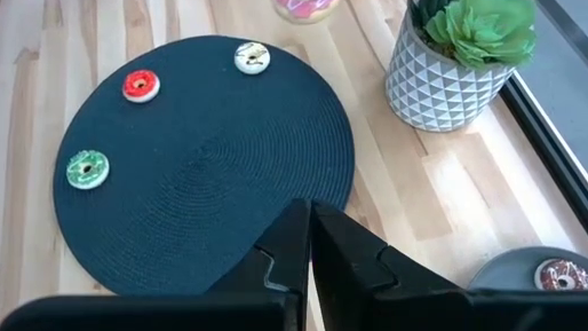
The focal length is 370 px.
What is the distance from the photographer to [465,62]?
0.35m

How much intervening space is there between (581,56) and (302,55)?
166.0 cm

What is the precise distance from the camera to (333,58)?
0.53 m

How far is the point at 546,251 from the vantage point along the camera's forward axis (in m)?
0.40

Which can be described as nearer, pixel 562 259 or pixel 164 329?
pixel 164 329

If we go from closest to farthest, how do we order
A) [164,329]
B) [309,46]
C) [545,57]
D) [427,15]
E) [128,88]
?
[164,329] < [427,15] < [128,88] < [309,46] < [545,57]

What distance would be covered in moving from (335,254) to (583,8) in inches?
88.89

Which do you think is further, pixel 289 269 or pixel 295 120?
pixel 295 120

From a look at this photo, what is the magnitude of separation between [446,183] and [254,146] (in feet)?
0.78

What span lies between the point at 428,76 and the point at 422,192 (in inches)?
5.35

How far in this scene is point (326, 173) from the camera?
454 millimetres

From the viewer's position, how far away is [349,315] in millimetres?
70

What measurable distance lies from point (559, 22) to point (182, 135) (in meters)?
1.93

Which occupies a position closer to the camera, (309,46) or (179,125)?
(179,125)

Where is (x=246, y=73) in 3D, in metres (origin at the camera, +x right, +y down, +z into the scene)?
(-0.067, -0.129, 0.517)

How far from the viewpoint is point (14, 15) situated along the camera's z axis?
0.59 metres

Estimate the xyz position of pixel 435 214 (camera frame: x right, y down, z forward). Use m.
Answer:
(0.161, 0.056, 0.434)

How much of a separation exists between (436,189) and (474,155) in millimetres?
70

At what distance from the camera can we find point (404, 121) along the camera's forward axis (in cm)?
48.7

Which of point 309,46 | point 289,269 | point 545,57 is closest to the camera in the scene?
point 289,269

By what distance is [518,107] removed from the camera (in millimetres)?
482

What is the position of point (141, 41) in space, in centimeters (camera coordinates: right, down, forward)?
(-23.5, -19.0, 55.5)

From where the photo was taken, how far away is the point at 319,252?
0.299 feet
